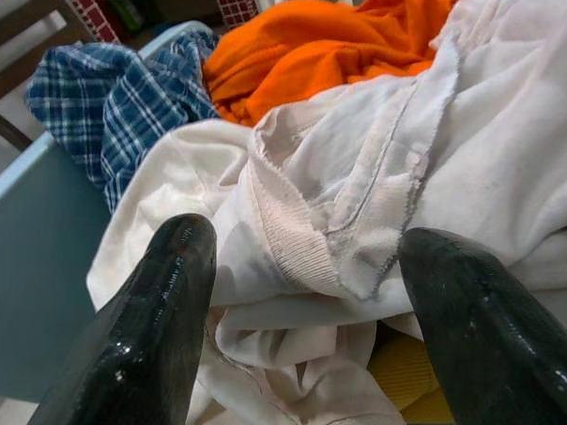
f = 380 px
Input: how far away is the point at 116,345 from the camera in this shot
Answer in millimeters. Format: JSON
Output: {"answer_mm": 57}
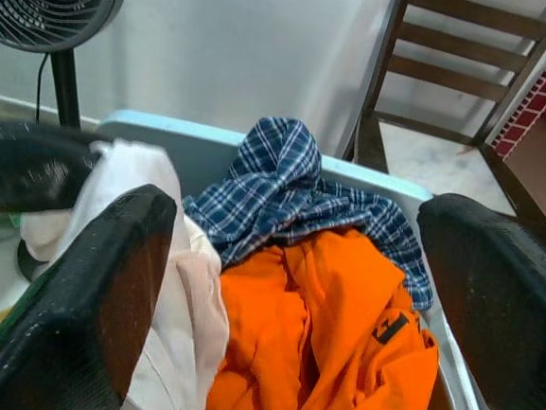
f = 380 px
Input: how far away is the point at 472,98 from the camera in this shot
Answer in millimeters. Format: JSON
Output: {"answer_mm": 1030}
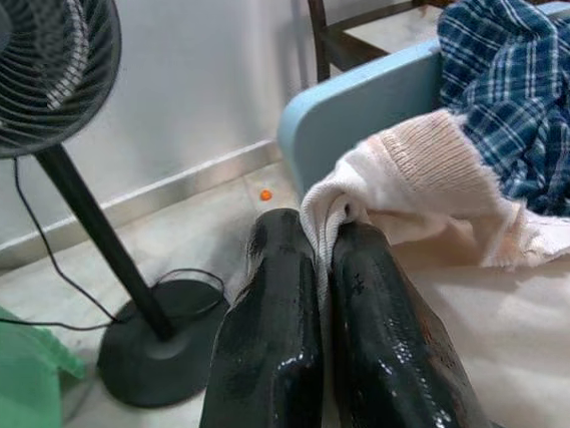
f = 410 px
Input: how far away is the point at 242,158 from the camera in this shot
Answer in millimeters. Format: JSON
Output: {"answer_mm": 1182}
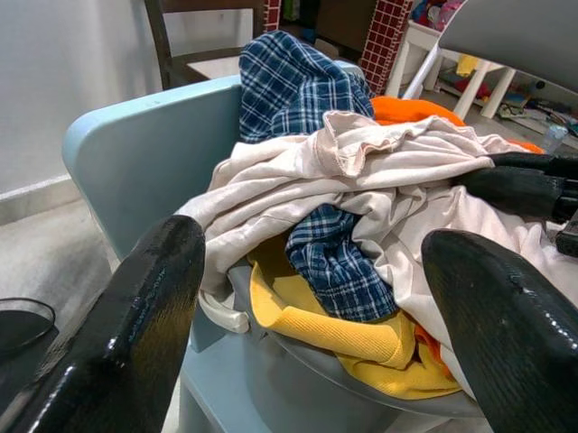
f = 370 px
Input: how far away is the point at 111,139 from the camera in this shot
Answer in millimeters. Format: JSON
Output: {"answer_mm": 289}
